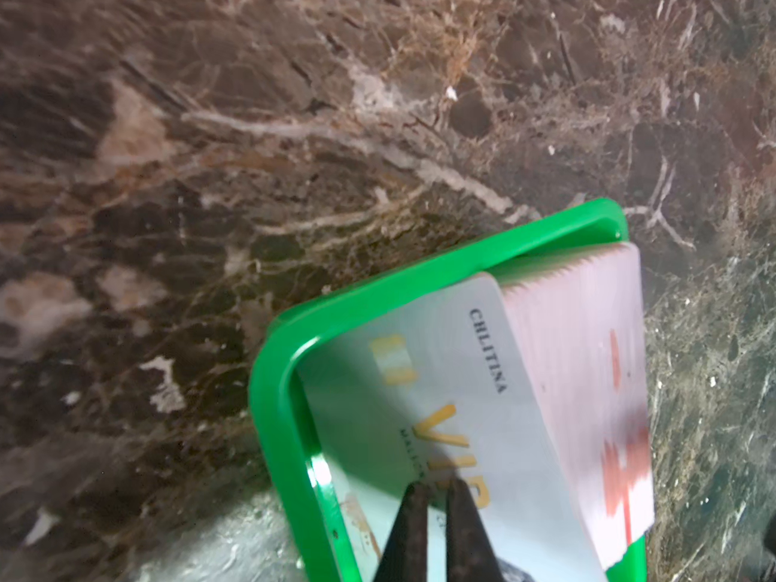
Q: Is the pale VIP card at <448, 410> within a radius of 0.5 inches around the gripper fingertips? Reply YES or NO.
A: NO
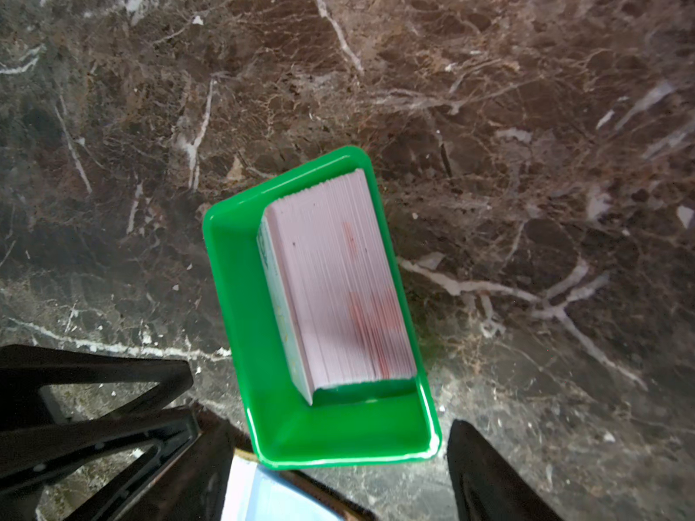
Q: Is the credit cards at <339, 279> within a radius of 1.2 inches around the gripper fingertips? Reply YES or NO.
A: NO
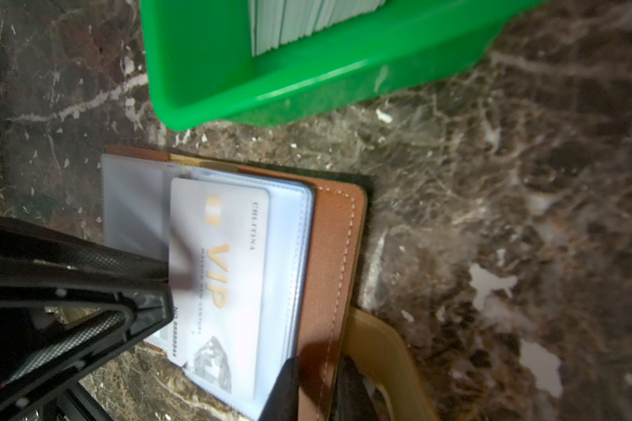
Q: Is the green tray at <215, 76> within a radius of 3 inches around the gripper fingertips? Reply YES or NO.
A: NO
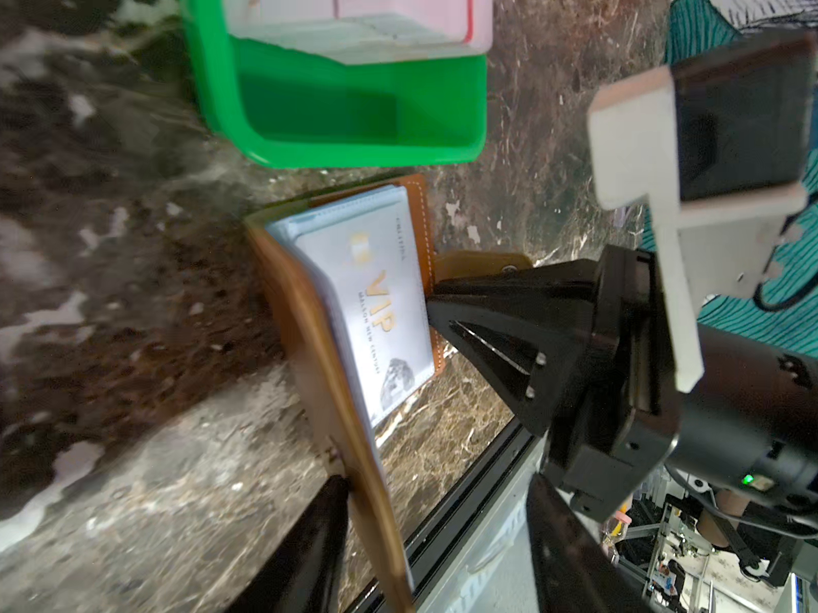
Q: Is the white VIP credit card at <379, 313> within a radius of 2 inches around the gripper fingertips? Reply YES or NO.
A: NO
